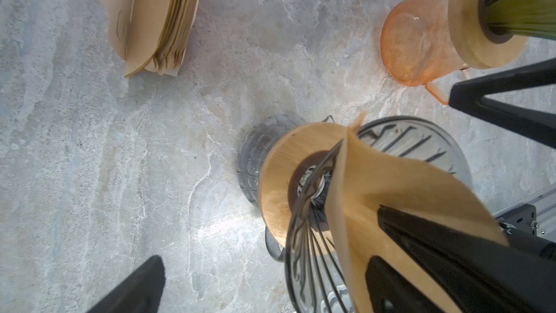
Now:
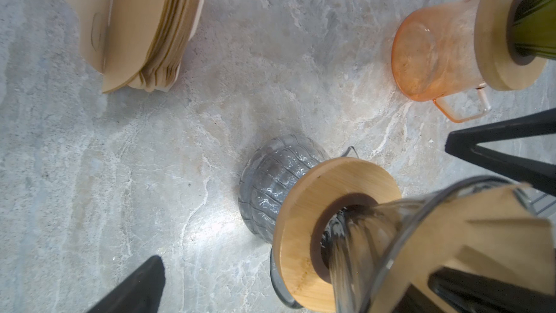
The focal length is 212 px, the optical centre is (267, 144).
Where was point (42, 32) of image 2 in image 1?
[80, 29]
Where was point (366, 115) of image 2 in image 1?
[358, 100]
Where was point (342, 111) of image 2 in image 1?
[334, 96]
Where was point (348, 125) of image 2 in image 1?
[340, 108]
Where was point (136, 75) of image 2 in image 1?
[151, 59]
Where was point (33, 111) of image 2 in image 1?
[72, 92]
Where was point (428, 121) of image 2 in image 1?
[422, 107]
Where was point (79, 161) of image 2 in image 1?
[105, 133]
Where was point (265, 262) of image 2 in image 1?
[263, 233]
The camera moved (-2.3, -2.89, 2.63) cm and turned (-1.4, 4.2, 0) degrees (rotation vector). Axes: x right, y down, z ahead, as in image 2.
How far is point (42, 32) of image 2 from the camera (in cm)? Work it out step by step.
In image 1: (80, 29)
Lens distortion: small, but non-square pixels can throw off triangulation
Depth ≈ 16.2 cm
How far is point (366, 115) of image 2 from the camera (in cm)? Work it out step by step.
In image 1: (358, 100)
Lens distortion: small
Without the rotation = (358, 100) rotated by (1.4, -4.2, 0) degrees = (341, 96)
Shift in x = 341 − 366 = -25 px
Pixels from centre = 341 − 267 = 74 px
Depth = (focal length × move right − pixels from centre × move ahead) ÷ shift = (212 × (-2.3) − 74 × 2.63) ÷ (-25) = (-487.6 − 194.62) ÷ (-25) = -682.22 ÷ (-25) = 27.3 cm
